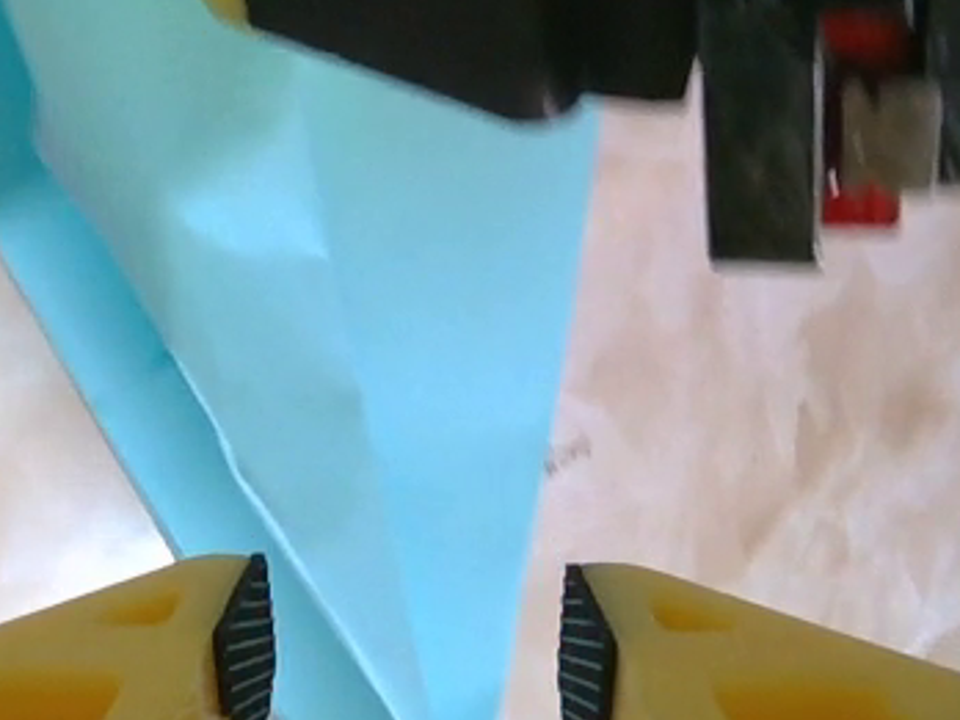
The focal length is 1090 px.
measured depth of the folded blue paper at (346, 346) (mm): 167
the folded blue paper at (346, 346) left-right offset (mm): 11 to the left
